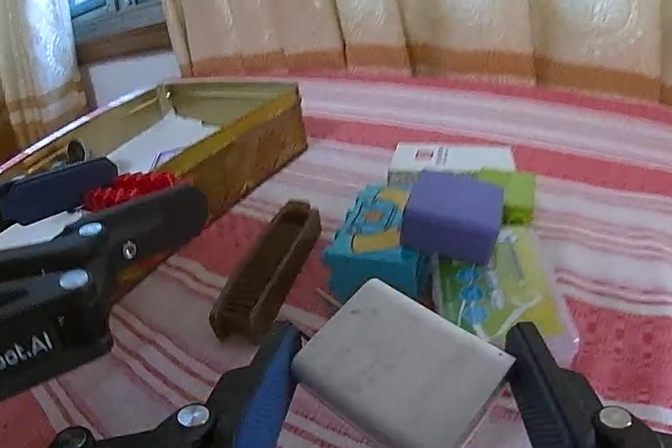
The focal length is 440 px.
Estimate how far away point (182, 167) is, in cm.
23.4
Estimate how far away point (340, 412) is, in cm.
9.8
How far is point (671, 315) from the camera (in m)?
0.176
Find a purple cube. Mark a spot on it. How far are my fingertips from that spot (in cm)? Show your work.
Where the fingertips would meet: pixel (405, 338), depth ≈ 12.9 cm
Purple cube: pixel (453, 216), depth ≈ 17.2 cm
Forward = object depth − fingertip depth = 17.2 − 12.9 = 4.3 cm
Right of the fingertips ≈ 1.9 cm
Down from the fingertips ≈ -3.7 cm
Distance = √(forward² + right² + down²) = √(4.3² + 1.9² + (-3.7)²) = 6.0 cm
